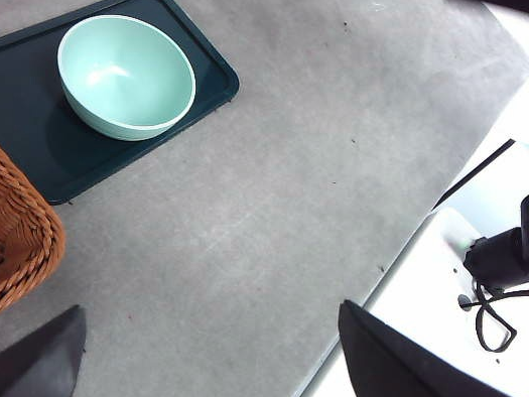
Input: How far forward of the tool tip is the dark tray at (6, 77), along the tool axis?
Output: around 330mm
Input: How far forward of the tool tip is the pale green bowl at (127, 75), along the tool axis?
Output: around 379mm
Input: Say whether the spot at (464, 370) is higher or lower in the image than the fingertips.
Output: lower
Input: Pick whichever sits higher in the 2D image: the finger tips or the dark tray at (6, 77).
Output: the dark tray at (6, 77)
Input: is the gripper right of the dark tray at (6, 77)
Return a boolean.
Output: true
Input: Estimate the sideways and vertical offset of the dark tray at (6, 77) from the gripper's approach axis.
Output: left: 191mm; up: 34mm
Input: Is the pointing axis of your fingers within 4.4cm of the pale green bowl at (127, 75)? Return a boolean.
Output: false
